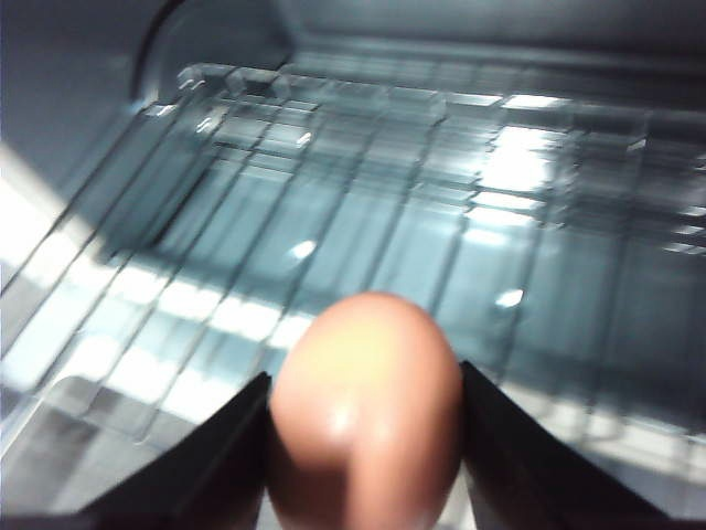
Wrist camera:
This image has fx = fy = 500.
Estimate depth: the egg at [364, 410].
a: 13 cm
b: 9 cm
b
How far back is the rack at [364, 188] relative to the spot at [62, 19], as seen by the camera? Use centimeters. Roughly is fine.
5 cm
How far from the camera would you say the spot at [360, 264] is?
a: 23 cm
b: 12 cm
a
